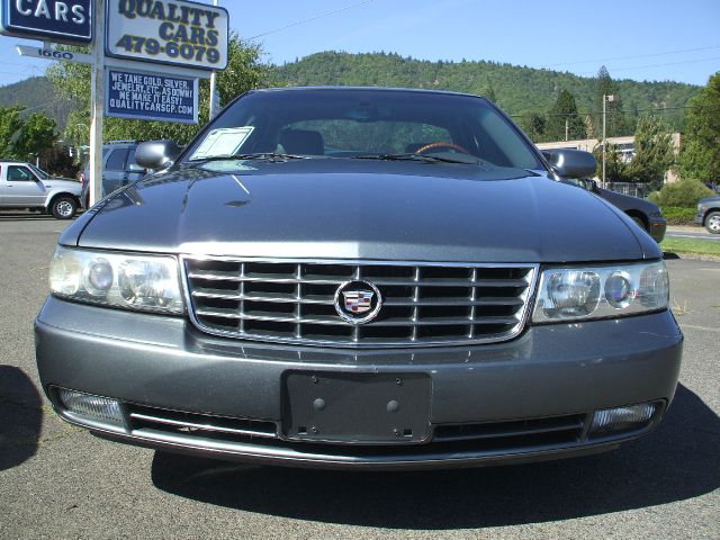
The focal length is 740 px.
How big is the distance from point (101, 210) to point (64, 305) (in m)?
0.42

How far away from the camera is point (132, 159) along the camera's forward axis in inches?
663

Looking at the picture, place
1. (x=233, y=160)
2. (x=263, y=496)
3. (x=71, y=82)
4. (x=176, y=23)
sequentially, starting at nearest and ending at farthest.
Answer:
(x=263, y=496)
(x=233, y=160)
(x=176, y=23)
(x=71, y=82)

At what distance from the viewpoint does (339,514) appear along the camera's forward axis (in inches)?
96.2

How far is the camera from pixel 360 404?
6.87 ft

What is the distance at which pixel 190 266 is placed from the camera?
7.45ft

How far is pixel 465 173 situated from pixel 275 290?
1187 mm

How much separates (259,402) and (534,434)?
0.84 meters

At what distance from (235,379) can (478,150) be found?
2.05 metres

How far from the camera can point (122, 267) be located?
2357mm

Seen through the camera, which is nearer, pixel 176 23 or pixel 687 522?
pixel 687 522

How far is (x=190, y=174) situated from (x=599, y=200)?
1631 millimetres

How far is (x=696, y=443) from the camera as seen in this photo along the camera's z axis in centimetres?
323

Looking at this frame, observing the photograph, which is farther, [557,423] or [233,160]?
[233,160]

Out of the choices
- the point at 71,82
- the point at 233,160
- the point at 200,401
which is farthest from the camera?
the point at 71,82

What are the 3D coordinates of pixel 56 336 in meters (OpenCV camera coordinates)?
(-0.95, 0.21, 2.33)

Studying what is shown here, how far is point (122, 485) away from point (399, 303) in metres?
1.28

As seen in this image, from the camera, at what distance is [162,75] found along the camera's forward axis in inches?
596

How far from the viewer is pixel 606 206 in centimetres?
280

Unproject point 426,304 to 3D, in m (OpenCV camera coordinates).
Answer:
(0.20, 0.10, 2.18)

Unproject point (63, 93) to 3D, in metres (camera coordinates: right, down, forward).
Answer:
(-12.76, -7.58, 32.03)

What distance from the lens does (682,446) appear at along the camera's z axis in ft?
10.5

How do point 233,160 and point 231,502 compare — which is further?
point 233,160
